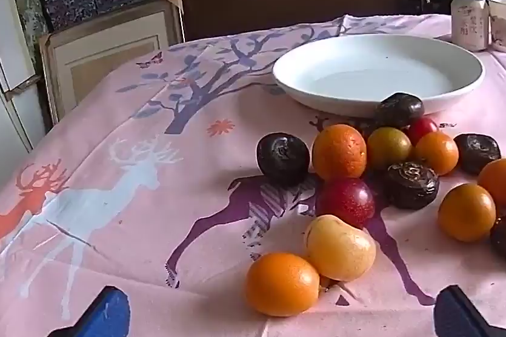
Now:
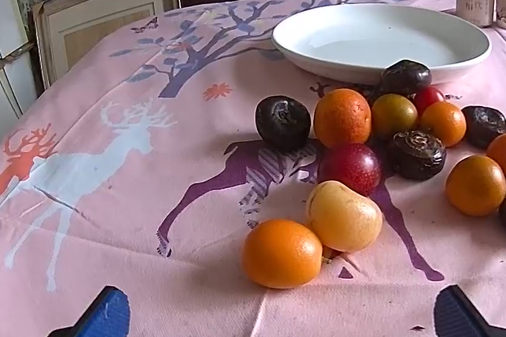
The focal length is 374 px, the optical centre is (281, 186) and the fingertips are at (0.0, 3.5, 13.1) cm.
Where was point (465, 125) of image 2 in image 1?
[457, 154]
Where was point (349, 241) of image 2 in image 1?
[345, 270]
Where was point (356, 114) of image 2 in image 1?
[352, 149]
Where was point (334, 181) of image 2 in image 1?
[330, 215]
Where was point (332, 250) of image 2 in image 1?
[329, 280]
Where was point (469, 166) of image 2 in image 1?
[461, 194]
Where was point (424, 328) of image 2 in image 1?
out of view
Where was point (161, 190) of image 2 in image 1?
[168, 225]
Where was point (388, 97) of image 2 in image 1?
[382, 130]
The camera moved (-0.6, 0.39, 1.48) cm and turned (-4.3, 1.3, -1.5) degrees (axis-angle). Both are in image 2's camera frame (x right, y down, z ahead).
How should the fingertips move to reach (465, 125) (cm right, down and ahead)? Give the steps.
Same point in image 1: (457, 154)
Lens distortion: too large to triangulate
Estimated depth ~ 25.8 cm
Right of the camera ~ 14.0 cm
Down from the camera ~ -4.7 cm
From the fingertips = (right, down, depth) - fingertips = (14.0, -4.7, 25.8) - (0.0, 3.5, 13.1) = (14.0, -8.2, 12.7) cm
Would the fingertips close on that exact spot? no
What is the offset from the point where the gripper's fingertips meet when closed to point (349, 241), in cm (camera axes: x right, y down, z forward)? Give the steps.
Same point in image 1: (345, 270)
Lens distortion: small
Corrected for the turn = (345, 270) rotated by (4.3, -1.3, 1.5) degrees = (334, 242)
Parallax in x = 334 - 349 = -15 px
Pixels from centre = 334 - 281 = 53 px
Depth = (focal length * move right - pixels from centre * move ahead) / parallax = (374 * (-0.6) - 53 * 1.48) / (-15) = (-224.4 - 78.44) / (-15) = -302.84 / (-15) = 20.2 cm
Right of the camera ~ 3.8 cm
Down from the camera ~ 3.0 cm
From the fingertips = (right, down, depth) - fingertips = (3.8, 3.0, 20.2) - (0.0, 3.5, 13.1) = (3.8, -0.5, 7.1) cm
Would the fingertips close on that exact spot? no
